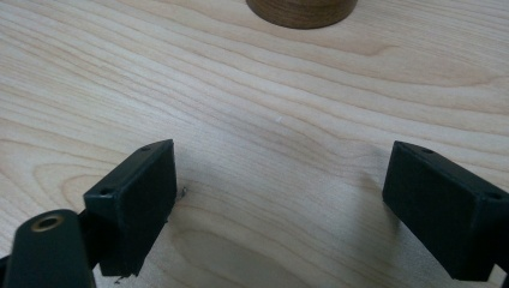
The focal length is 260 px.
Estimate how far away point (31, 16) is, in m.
0.151
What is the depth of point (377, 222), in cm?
9.5
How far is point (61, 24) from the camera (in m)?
0.148
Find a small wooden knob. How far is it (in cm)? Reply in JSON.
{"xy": [299, 15], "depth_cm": 13.6}
